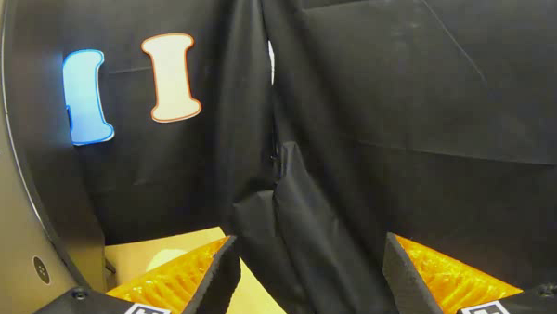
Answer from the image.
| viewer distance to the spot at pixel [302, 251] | 1017 millimetres. |
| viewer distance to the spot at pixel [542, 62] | 322 millimetres. |
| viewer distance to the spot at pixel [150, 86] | 849 millimetres. |
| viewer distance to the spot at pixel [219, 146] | 1020 millimetres. |
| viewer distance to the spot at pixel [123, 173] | 848 millimetres. |
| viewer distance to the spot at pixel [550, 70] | 316 millimetres. |
